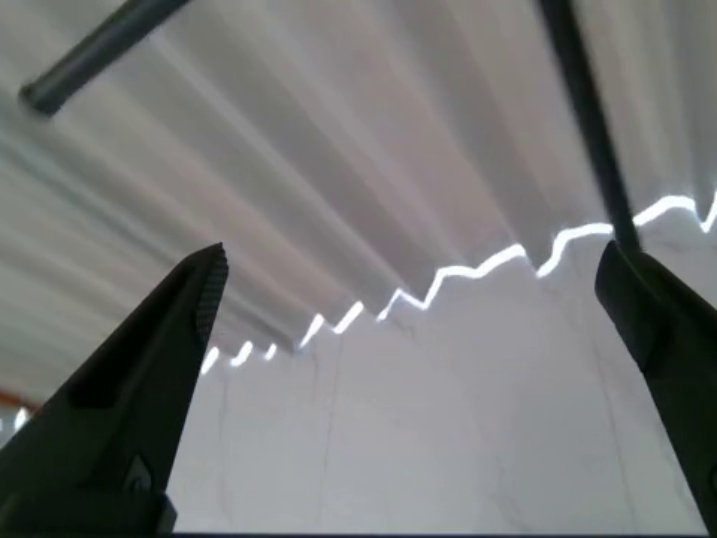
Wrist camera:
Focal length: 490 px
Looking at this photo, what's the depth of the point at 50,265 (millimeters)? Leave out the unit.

1554

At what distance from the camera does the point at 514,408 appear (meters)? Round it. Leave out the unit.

1.14

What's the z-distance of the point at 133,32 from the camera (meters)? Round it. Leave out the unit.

0.33

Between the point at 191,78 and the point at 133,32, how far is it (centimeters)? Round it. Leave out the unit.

73

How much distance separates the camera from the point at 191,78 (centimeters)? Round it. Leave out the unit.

100

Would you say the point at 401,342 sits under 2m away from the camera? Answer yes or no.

Yes

